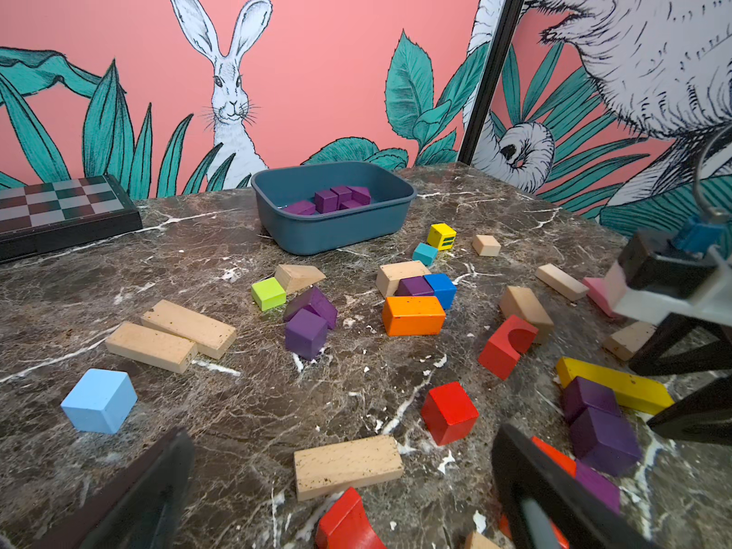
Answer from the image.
Measure how far the spot at pixel x=357, y=183 and the blue-grey storage bin @ x=331, y=234 are from each other. (Unit: m) Answer in JSON. Answer: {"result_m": 0.19}
need distance the spot at pixel x=274, y=153 to the spot at pixel x=379, y=42
(Unit: m) Answer in JSON. Answer: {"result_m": 0.30}
Range to the blue-grey storage bin @ x=331, y=234, in m? Answer in JSON. Answer: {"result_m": 0.42}
